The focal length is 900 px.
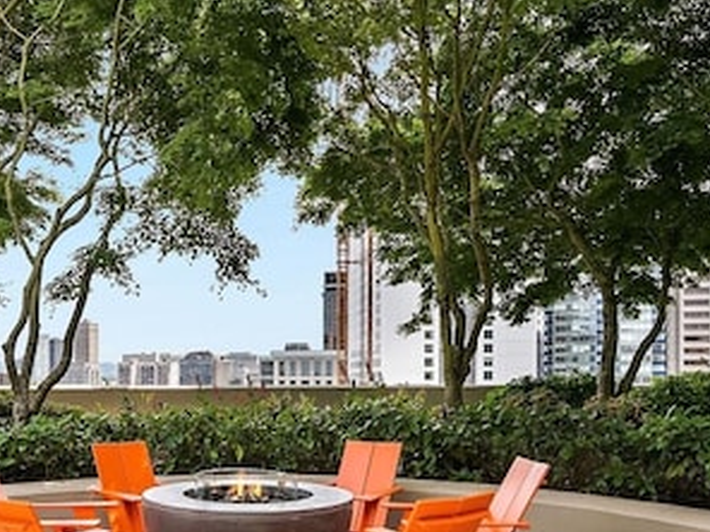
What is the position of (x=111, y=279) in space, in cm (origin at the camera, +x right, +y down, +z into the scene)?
(-335, 18, 1208)

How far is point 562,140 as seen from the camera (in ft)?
37.6

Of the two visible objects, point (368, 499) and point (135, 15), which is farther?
point (135, 15)

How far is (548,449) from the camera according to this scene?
7.06 m

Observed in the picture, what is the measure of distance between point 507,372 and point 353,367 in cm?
418

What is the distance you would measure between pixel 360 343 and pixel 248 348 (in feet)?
16.1

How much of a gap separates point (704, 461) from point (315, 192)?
7329 mm

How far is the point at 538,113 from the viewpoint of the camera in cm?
1099

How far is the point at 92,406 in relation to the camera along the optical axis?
13.1 m

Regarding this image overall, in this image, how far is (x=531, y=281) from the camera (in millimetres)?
15386

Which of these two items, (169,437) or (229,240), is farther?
(229,240)

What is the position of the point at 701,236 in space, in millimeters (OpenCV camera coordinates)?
(4306, -374, 12267)

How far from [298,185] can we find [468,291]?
299cm

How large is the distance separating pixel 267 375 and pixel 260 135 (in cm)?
645

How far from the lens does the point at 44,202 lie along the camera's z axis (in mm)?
12625

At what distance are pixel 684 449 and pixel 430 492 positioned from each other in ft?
5.64

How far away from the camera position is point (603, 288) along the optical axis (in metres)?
13.5

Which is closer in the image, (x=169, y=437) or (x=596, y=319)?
(x=169, y=437)

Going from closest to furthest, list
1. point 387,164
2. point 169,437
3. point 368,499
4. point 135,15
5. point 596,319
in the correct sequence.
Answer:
point 368,499
point 169,437
point 135,15
point 387,164
point 596,319

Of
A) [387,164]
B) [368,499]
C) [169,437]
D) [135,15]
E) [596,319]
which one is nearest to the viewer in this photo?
[368,499]

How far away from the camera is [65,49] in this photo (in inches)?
461

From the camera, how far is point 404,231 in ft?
44.3

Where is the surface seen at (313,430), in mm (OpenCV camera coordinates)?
(-363, 1354, 7470)
